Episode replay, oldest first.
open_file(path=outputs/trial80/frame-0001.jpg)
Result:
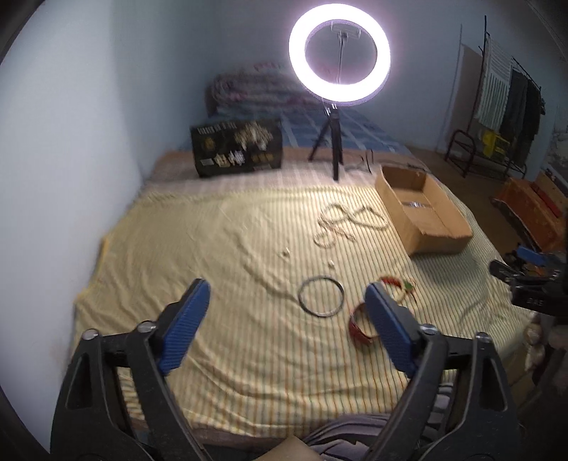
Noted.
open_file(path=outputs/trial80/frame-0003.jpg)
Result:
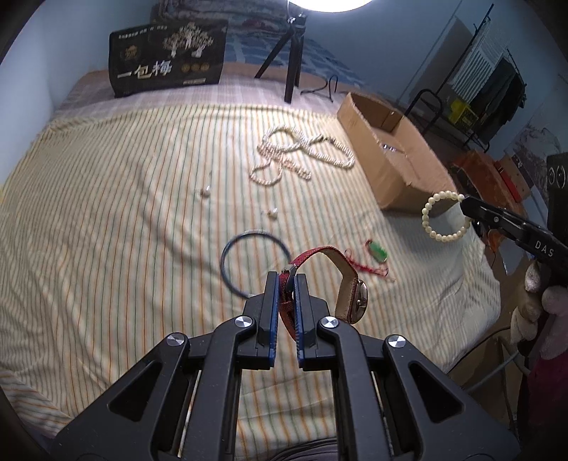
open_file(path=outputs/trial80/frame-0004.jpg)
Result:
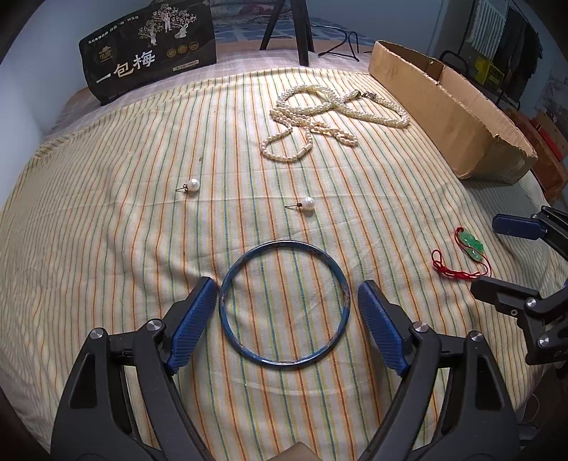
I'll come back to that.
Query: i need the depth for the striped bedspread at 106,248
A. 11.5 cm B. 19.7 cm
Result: A
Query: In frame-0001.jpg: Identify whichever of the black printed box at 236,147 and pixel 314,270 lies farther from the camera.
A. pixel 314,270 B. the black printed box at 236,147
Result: B
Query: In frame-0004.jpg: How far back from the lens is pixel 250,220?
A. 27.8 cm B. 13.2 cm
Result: B
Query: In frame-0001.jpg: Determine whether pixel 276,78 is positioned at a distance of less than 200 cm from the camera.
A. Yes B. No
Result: A
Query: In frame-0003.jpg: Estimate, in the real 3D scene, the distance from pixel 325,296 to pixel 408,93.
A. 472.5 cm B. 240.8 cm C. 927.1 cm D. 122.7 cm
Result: B
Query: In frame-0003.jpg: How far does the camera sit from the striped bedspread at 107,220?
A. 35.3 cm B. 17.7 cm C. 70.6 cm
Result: B
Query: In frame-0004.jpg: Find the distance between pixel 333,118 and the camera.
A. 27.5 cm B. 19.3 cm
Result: B
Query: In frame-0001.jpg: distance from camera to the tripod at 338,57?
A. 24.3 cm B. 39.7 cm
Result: B
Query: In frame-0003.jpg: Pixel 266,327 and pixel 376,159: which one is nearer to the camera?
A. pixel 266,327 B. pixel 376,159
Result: A
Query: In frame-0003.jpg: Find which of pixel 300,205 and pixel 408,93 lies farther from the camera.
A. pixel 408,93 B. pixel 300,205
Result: A
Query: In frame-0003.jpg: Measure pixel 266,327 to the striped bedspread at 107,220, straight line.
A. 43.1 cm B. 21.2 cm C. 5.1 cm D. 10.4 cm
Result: B
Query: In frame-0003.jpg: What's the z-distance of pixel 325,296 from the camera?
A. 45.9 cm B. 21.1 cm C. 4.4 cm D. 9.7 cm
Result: B
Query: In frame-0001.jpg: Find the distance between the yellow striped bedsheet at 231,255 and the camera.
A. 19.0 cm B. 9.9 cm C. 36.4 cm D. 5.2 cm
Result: C
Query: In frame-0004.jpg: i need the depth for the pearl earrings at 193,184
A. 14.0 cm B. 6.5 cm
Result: A
